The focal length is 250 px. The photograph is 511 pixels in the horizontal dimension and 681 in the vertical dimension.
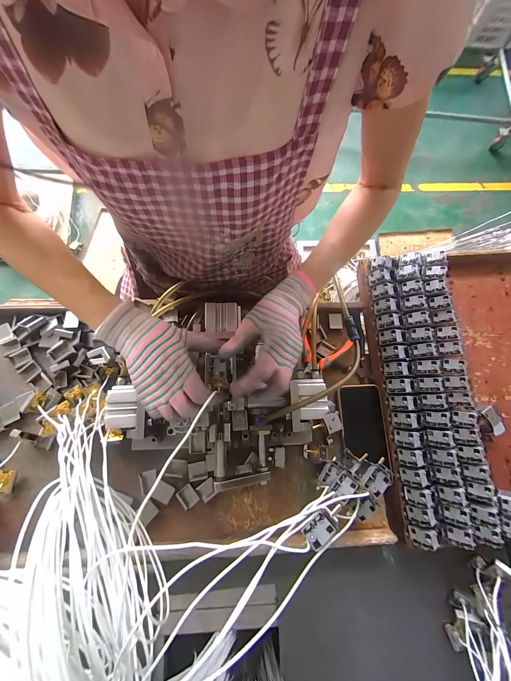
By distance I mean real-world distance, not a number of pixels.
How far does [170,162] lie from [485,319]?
62.1 cm

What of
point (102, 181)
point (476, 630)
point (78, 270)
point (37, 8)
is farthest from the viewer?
point (476, 630)

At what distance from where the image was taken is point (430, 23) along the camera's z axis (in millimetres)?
165

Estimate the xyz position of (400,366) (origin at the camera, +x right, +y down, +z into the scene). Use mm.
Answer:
(241, 43, 413)

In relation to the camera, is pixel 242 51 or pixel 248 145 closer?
pixel 242 51

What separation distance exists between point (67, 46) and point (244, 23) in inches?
4.47

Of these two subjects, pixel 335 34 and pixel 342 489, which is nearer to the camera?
pixel 335 34

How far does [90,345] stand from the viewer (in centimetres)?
43.8

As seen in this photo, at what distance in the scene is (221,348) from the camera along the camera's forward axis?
308 millimetres

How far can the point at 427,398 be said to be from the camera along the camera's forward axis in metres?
0.413

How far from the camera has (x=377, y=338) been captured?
1.486ft

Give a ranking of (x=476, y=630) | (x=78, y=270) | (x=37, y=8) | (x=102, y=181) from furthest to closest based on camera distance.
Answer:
(x=476, y=630)
(x=78, y=270)
(x=102, y=181)
(x=37, y=8)

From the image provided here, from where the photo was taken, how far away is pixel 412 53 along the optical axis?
0.584 ft

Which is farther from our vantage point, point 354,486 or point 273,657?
point 273,657

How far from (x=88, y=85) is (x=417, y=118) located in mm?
319

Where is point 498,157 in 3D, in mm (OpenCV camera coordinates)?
(1518, -1146, 1557)

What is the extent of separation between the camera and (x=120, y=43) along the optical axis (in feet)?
0.509

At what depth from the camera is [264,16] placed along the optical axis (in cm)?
14.9

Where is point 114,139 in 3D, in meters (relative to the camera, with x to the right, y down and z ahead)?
(-0.112, -0.161, 0.199)

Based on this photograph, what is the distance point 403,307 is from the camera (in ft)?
1.465

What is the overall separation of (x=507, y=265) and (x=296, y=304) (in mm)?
544

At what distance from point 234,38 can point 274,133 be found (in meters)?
0.058

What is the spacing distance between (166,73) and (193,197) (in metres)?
0.088
